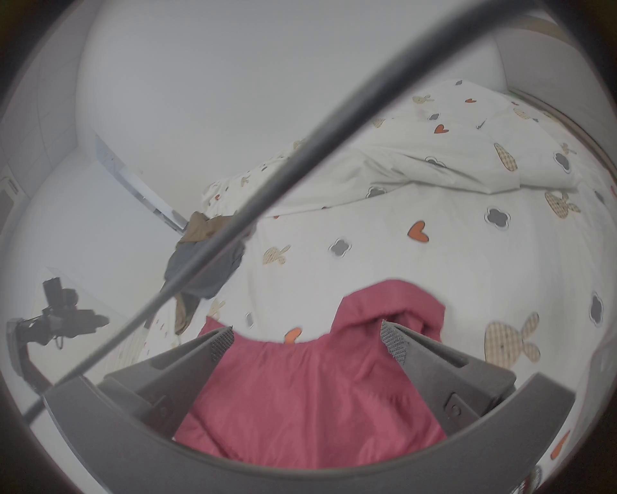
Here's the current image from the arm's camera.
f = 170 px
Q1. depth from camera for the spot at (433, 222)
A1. The depth is 238 mm.

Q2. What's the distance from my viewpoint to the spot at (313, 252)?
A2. Maybe 357 mm.

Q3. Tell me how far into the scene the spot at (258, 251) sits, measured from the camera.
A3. Roughly 481 mm.

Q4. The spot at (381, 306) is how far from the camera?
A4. 162 mm or so.

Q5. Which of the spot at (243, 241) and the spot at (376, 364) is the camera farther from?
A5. The spot at (243, 241) is further.

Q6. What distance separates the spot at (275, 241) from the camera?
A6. It's roughly 468 mm from the lens.

